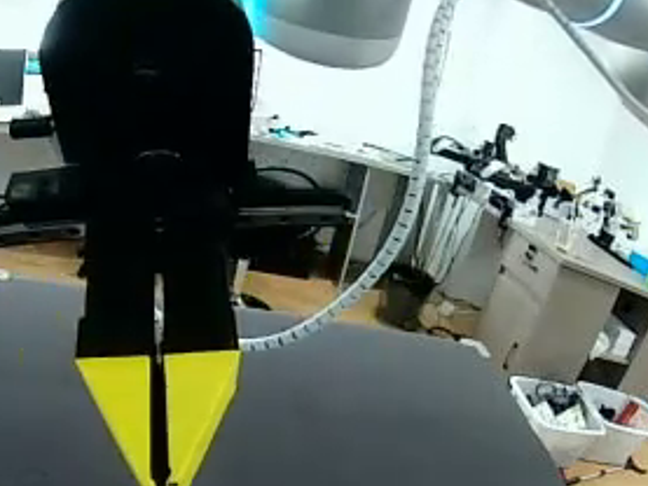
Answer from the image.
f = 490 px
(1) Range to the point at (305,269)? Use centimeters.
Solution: Roughly 274.5 centimeters.
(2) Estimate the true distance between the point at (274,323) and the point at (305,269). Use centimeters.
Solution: Roughly 215.9 centimeters.
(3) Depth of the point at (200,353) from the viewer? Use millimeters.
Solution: Roughly 124 millimeters.
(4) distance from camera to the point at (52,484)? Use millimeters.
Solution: Roughly 278 millimeters.
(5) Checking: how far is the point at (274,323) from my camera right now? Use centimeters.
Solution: Roughly 58.7 centimeters.
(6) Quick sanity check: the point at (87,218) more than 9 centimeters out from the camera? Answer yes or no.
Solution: Yes.
